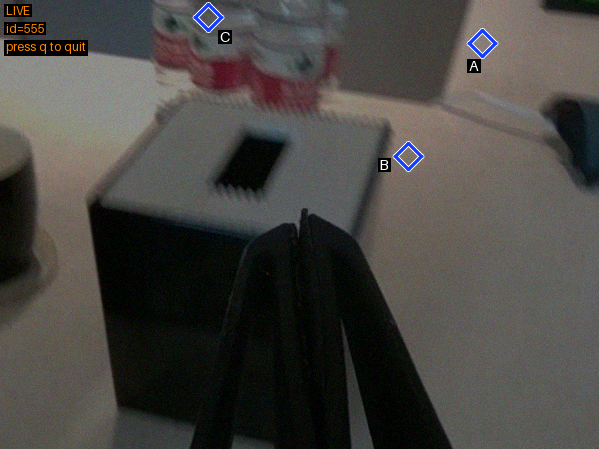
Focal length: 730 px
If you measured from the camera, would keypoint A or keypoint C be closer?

keypoint C

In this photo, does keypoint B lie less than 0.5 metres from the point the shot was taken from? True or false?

false

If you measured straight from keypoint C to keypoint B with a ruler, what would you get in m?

~0.229 metres

